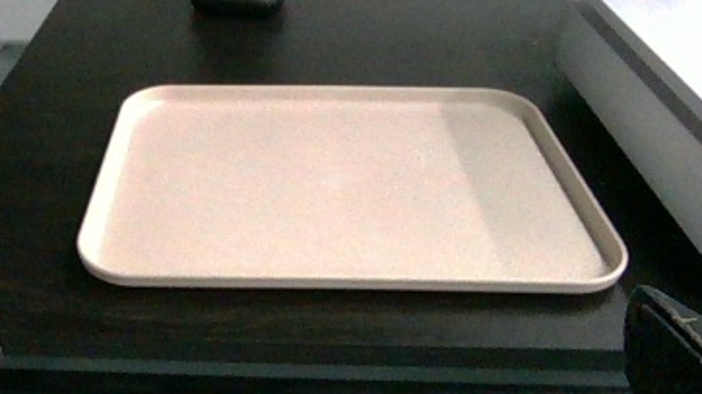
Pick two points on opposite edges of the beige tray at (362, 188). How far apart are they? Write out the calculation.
Real span ≈ 30.5 cm
Opposite edges: (96, 184), (589, 192)
Span in the image = sqrt((589 - 96)^2 + (192 - 184)^2) = 493 px
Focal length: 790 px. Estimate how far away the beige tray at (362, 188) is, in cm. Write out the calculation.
Distance = focal length * real span / span in the image = 790 * 30.5 / 493 = 48.9 cm
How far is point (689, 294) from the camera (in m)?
0.413
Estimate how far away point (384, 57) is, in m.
0.680
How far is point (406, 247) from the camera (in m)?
0.453
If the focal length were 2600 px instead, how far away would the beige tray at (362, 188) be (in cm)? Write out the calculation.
Distance = focal length * real span / span in the image = 2600 * 30.5 / 493 = 160.9 cm
